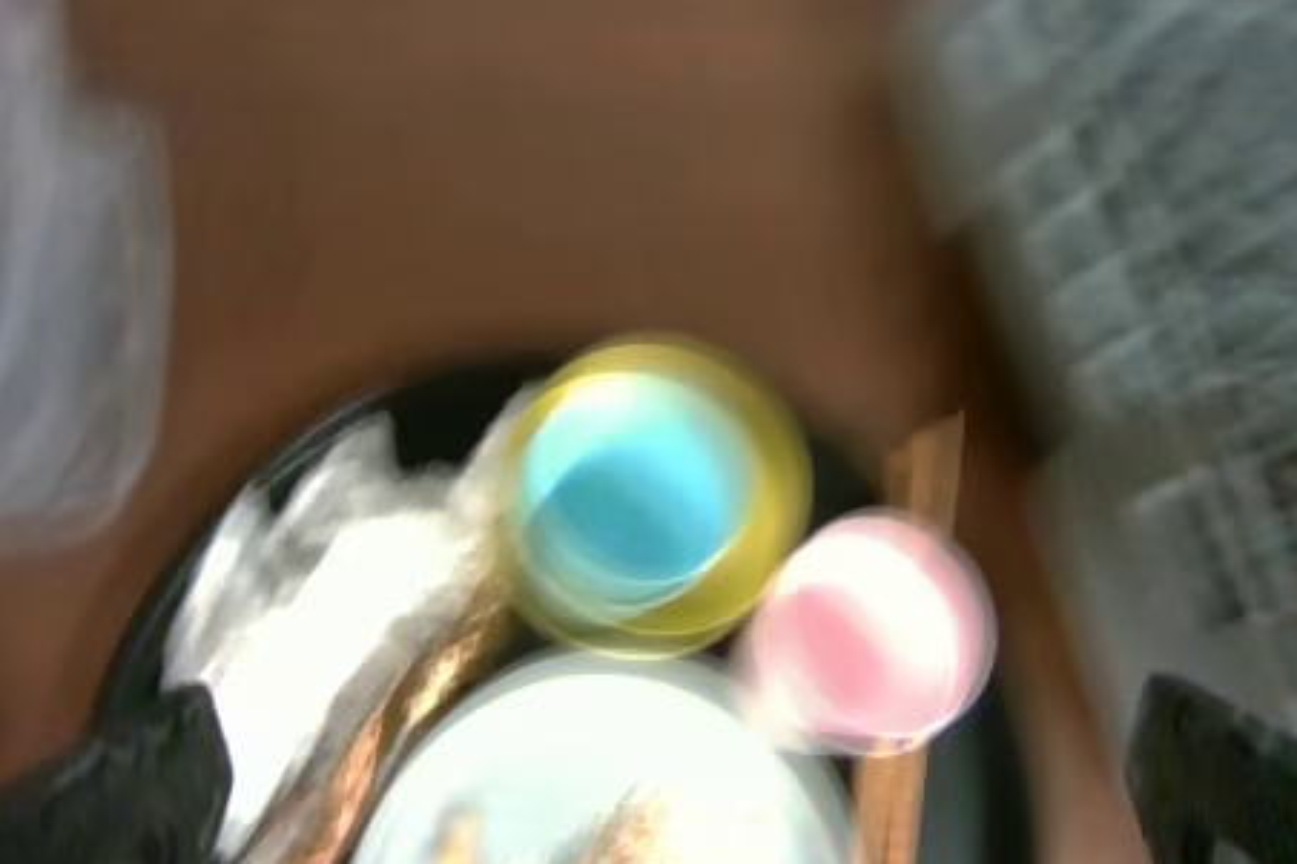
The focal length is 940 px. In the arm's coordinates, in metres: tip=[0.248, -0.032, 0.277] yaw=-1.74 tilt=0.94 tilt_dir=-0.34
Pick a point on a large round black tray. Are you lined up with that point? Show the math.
Large round black tray: pixel (979, 828)
Going straight down, the gripper lands at: (506, 830)
Error right in the picture ≈ 0.195 m
Error up in the picture ≈ 0.004 m
Picture right, in the arm's axes = (cos(yaw), sin(yaw)) = (cos(-1.74), sin(-1.74)) = (-0.168, -0.986)
Picture up, in the arm's axes = (-sin(yaw), cos(yaw)) = (0.986, -0.168)
Move = error right * picture right + error up * picture up = 0.195 * (-0.168, -0.986) + 0.004 * (0.986, -0.168) = (-0.029, -0.193) m
Goal = tip + move = (0.248, -0.032) + (-0.029, -0.193) = (0.219, -0.225) m
Distance to move = sqrt((-0.029)^2 + (-0.193)^2) = 0.195 m
Lined up (within 0.02 m)? 0.195 >= 0.02, so no
